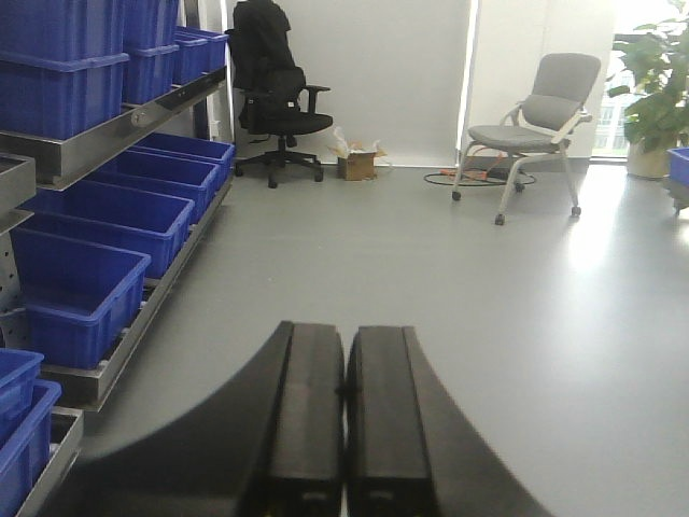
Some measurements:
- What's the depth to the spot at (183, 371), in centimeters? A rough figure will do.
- ~166 cm
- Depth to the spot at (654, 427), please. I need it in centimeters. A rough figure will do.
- ~145 cm
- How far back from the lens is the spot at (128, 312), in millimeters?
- ~1474 mm
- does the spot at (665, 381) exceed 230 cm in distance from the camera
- no
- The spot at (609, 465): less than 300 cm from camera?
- yes
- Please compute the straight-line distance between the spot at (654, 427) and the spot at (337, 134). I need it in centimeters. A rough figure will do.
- ~267 cm
